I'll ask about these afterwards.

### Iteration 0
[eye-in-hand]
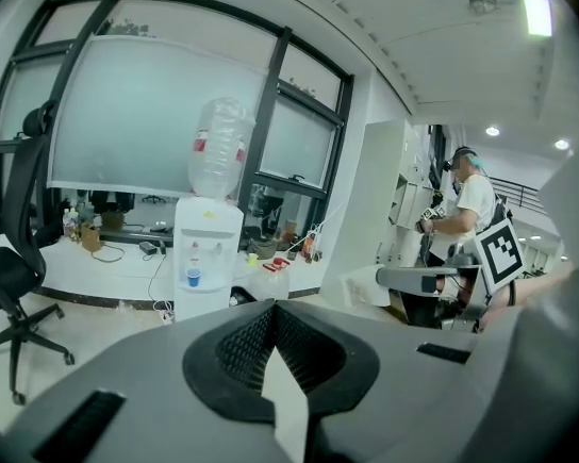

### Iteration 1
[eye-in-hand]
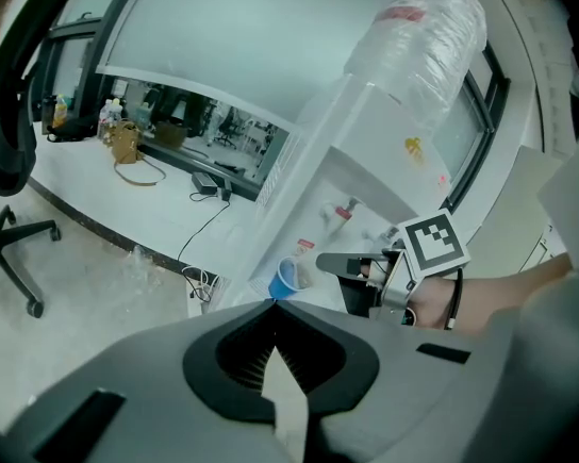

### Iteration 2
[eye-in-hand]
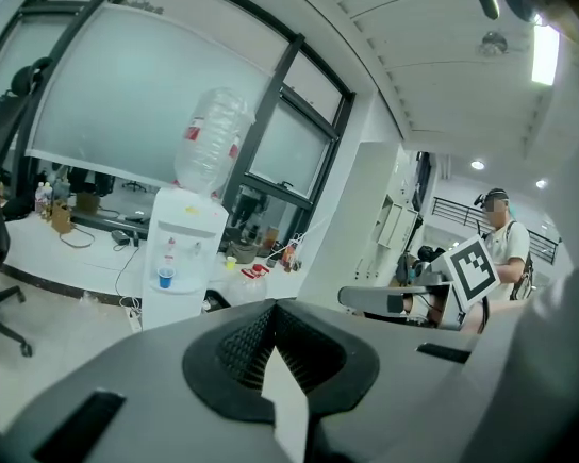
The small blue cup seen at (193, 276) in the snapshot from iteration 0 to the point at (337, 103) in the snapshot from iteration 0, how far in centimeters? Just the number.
226.4
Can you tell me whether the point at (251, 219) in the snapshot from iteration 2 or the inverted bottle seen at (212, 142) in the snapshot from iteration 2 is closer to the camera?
inverted bottle seen at (212, 142) in the snapshot from iteration 2
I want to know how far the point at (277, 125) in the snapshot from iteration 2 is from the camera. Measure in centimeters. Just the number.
128.3
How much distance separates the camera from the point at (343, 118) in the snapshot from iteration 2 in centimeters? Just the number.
169.1
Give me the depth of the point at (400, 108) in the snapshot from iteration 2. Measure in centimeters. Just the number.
180.2
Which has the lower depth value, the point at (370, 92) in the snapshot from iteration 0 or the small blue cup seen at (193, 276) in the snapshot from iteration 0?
small blue cup seen at (193, 276) in the snapshot from iteration 0
